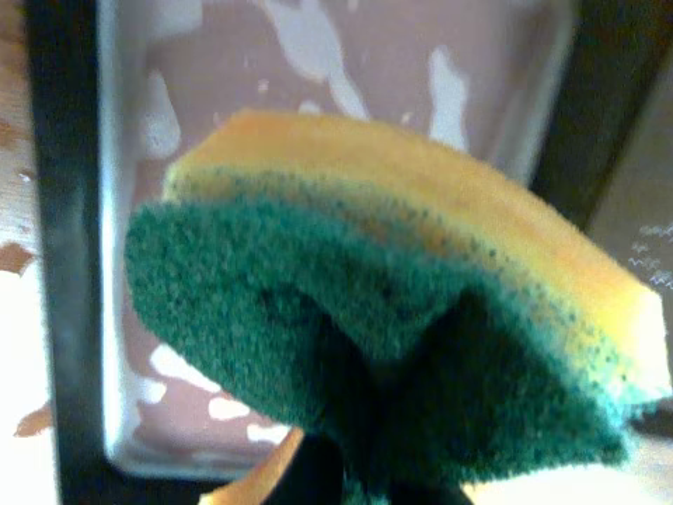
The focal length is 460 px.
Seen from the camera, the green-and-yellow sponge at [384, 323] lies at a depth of 2.6in.
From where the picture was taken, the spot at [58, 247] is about 7.5in away.
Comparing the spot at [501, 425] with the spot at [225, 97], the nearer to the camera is the spot at [501, 425].
